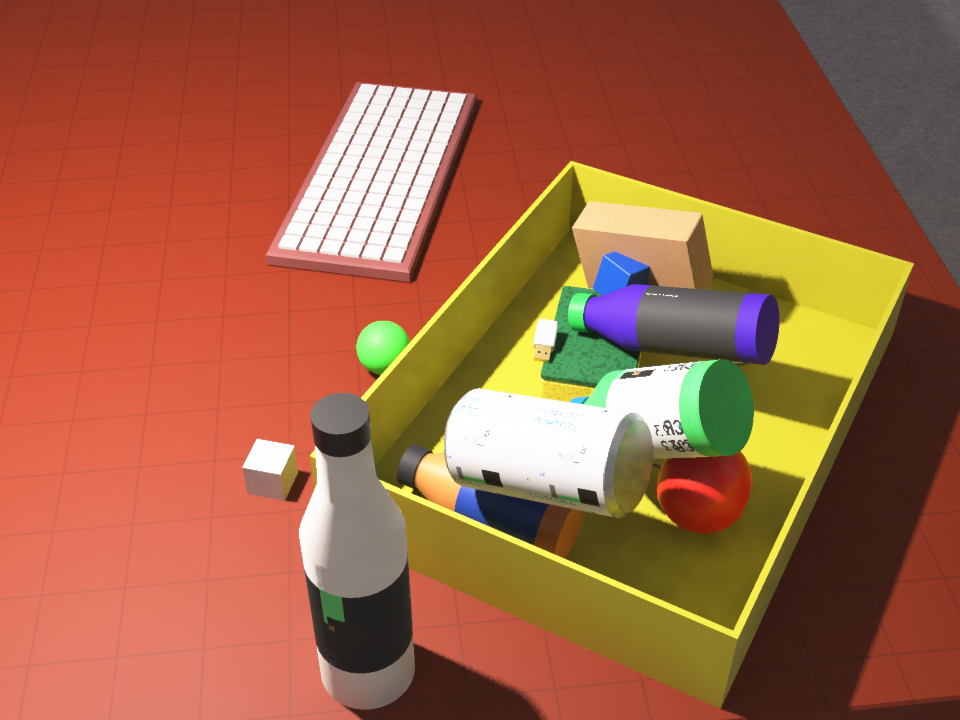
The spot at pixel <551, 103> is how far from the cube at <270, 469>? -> About 23.1 inches
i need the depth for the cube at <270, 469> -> About 34.5 inches
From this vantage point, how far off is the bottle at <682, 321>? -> About 35.3 inches
